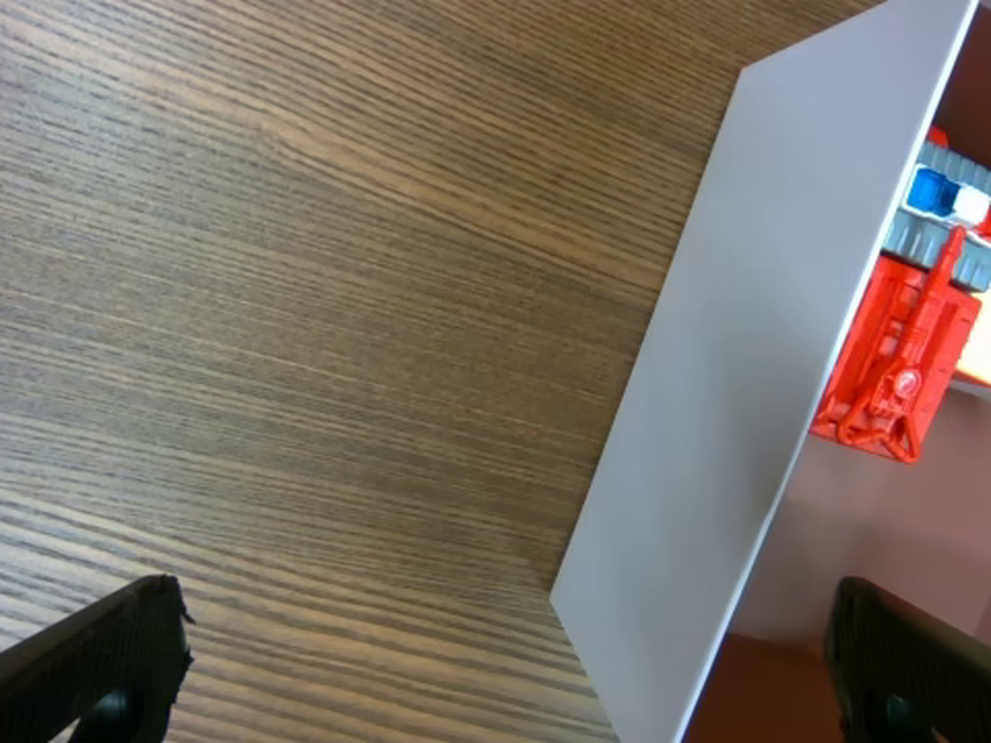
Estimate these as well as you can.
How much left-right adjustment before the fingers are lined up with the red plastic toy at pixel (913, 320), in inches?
3.9 in to the right.

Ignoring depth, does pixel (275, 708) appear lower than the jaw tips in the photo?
Yes.

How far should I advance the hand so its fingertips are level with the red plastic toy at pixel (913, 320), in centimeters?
8.2 cm.

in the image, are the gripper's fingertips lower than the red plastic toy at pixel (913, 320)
Yes.

